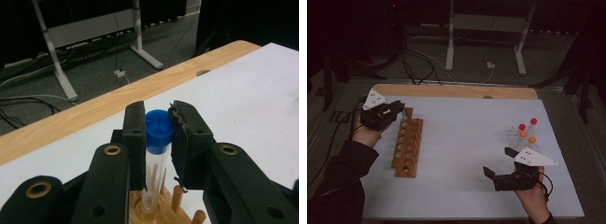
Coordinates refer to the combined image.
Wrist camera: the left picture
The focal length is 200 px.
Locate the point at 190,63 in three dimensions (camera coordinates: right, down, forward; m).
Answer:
(0.112, -0.133, 0.569)

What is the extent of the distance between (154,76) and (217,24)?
113.5cm

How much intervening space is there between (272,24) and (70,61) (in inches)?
61.15

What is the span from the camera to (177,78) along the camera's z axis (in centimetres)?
51.8

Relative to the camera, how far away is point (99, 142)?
343 millimetres

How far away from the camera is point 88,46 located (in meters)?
2.053

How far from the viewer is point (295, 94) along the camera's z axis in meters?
0.428

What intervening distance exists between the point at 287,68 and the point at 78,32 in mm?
1477

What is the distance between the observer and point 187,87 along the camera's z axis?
0.456m

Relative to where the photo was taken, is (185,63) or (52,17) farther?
(52,17)

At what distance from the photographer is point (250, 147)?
33.2 centimetres

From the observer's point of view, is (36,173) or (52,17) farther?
(52,17)

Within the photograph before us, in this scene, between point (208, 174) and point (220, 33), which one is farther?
point (220, 33)

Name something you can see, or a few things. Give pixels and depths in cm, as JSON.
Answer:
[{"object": "blue-capped test tube", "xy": [157, 140], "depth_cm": 8.9}]

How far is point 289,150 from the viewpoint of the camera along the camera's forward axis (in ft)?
1.064

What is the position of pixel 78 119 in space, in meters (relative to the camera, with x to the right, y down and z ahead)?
(-0.145, 0.016, 0.410)

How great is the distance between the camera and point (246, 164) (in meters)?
0.064

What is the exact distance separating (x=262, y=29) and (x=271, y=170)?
43.20 inches
